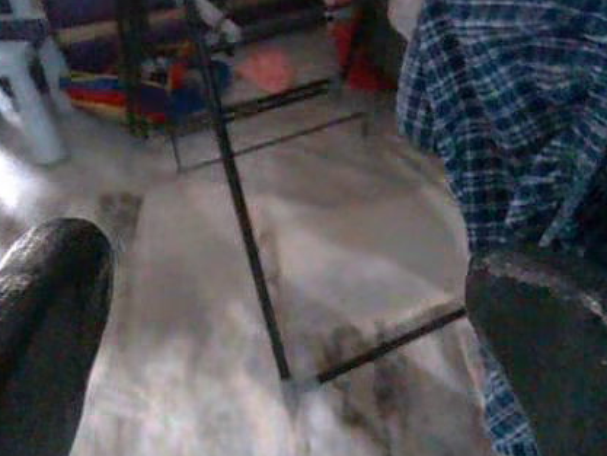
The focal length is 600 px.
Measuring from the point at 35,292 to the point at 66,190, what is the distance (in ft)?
4.356

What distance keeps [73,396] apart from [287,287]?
1002 millimetres

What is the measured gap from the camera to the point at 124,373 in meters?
0.953

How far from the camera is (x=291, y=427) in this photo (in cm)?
88.4

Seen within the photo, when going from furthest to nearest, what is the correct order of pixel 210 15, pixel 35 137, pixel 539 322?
pixel 35 137, pixel 210 15, pixel 539 322

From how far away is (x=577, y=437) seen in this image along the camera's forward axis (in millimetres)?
77

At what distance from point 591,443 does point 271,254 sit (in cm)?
107.3

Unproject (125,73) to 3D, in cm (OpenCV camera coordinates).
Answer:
(-34.5, -30.0, 112.2)

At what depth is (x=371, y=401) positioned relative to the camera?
0.914 metres

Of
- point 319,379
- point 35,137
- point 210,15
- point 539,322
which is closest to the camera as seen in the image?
point 539,322

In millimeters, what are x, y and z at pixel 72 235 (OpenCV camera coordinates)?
(-45, 1, 111)

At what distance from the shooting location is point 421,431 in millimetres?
880

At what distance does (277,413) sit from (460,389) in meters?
0.287

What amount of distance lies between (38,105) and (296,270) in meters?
0.710

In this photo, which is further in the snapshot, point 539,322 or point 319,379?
point 319,379

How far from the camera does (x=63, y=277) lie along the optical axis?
0.264 feet

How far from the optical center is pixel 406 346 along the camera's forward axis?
3.240 feet

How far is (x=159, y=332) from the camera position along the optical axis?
1.010 m

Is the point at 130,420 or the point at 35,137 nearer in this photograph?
the point at 130,420

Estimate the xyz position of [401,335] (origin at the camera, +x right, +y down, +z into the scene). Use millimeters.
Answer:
(158, 177, 977)

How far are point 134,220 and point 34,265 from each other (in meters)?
1.180

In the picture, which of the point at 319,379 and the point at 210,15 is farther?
the point at 319,379

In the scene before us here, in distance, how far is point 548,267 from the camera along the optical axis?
0.082 meters
